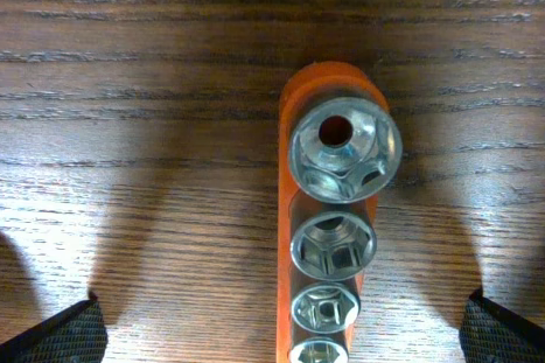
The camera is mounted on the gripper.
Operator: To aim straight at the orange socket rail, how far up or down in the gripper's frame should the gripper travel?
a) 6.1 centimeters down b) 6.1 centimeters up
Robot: b)
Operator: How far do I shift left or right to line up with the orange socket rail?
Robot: 0.7 centimeters right
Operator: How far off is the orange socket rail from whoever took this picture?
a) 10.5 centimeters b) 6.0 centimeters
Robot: b)
